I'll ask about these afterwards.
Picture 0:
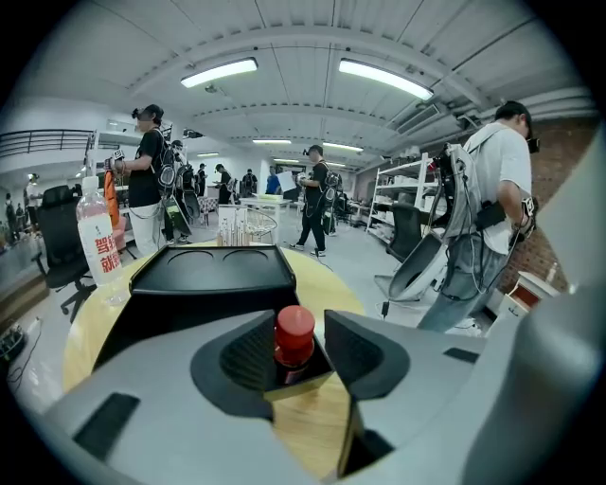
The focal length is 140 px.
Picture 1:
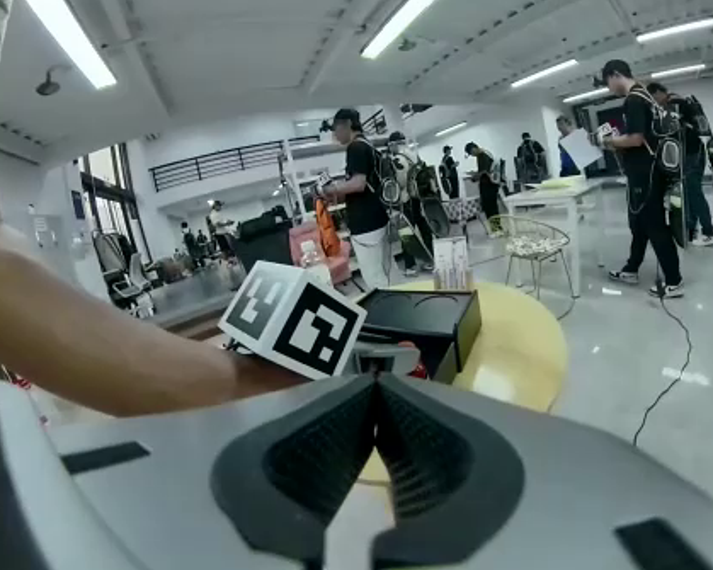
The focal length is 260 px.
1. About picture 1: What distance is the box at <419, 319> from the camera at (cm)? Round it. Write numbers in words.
Forty-four centimetres.
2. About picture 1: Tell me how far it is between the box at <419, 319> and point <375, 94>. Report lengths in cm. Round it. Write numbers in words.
Four hundred twenty-eight centimetres.
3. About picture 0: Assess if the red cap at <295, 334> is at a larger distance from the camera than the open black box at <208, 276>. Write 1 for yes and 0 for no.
0
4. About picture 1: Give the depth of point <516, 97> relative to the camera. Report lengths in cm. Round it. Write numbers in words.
Three hundred forty-four centimetres.
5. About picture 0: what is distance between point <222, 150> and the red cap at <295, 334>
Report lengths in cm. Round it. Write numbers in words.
Five hundred eighty-eight centimetres.
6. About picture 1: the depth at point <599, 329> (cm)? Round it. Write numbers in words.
One hundred eighteen centimetres.
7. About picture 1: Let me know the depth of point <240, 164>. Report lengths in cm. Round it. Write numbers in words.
Five hundred thirty-nine centimetres.
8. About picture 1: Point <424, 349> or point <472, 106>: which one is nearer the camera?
Point <424, 349>.
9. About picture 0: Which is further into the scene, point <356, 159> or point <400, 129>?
Point <356, 159>.
